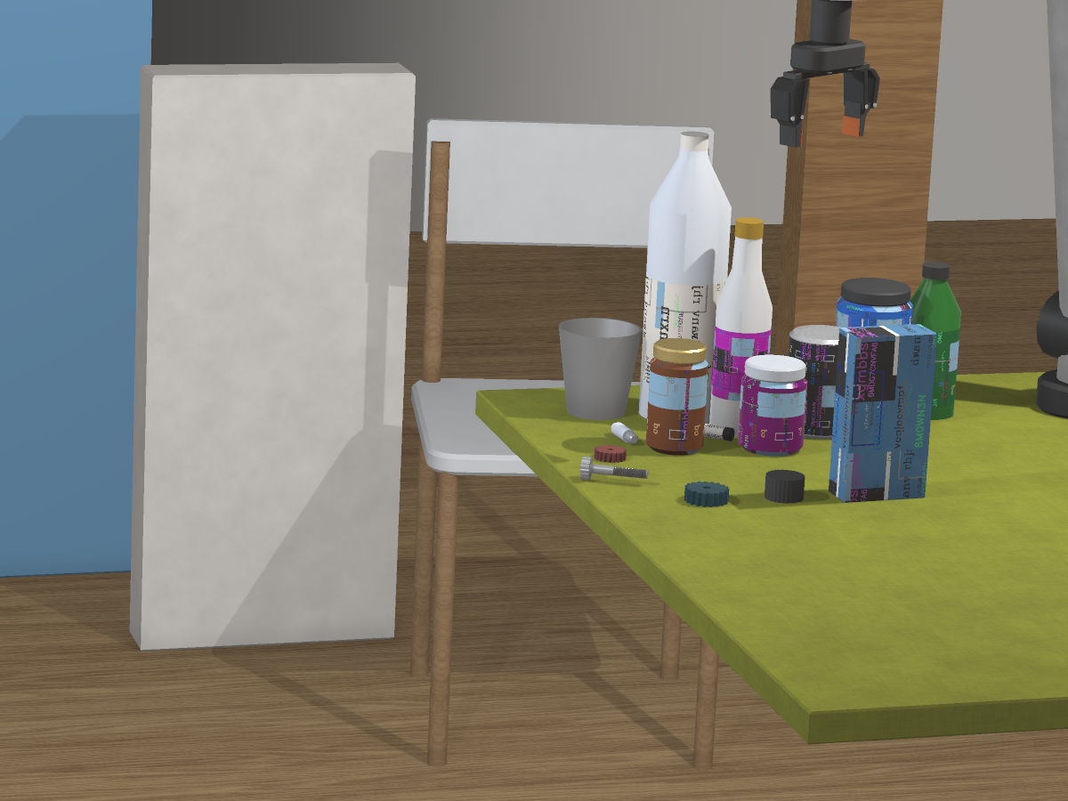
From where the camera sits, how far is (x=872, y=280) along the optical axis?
4336 mm

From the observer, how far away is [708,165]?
4.246 metres

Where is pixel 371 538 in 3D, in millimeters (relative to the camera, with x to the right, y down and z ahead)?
(-249, 211, 6080)

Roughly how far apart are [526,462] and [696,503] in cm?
28.0

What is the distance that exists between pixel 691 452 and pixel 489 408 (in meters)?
0.275

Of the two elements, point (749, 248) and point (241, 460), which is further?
point (241, 460)

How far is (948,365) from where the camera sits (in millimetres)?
4341

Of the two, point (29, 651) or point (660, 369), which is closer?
point (660, 369)

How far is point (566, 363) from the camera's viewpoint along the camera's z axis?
4286 millimetres

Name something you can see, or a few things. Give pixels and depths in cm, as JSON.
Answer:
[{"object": "gear", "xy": [610, 454], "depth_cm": 412.8}, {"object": "jar", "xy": [772, 405], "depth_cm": 416.1}]

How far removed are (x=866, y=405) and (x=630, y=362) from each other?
14.33 inches

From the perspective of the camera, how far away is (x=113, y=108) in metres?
6.189

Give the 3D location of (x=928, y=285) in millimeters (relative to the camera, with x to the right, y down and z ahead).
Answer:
(431, -126, 4331)

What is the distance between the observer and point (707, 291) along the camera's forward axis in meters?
4.253

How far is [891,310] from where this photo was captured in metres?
4.285

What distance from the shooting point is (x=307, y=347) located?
19.583 ft

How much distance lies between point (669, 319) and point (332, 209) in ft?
5.688

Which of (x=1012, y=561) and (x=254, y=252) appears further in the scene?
(x=254, y=252)
